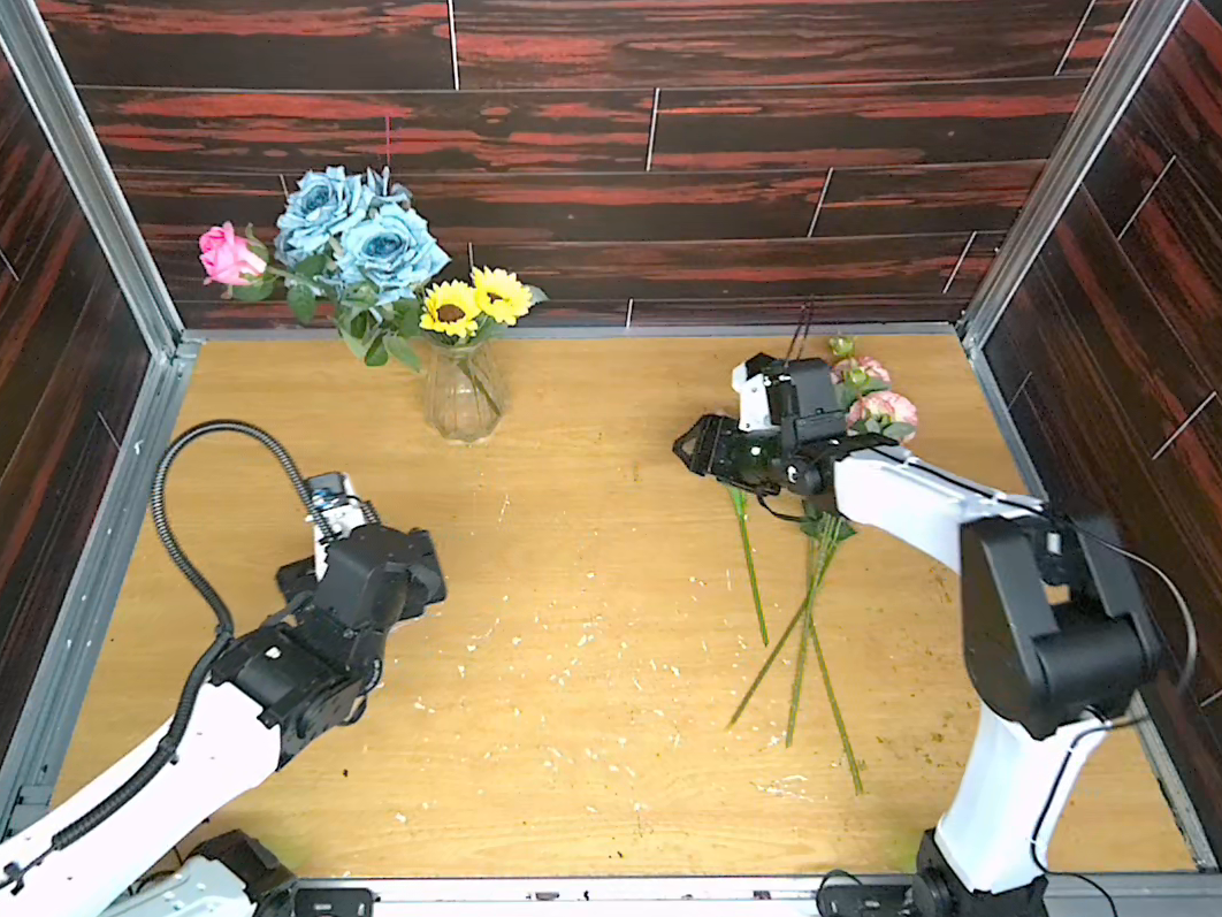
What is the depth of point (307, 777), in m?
0.844
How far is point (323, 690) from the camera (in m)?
0.572
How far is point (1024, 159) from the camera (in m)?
1.047
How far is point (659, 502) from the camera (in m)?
1.051
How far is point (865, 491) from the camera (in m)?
0.681
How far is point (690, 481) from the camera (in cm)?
107.3
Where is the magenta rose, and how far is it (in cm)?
(228, 258), 74.4 cm
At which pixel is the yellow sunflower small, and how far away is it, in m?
(503, 295), 0.962 m
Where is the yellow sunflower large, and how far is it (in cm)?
(449, 307), 96.4 cm
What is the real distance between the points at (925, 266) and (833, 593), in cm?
50.5
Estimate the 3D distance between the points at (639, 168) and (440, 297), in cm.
29.6
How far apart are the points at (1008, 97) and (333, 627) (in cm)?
93.0
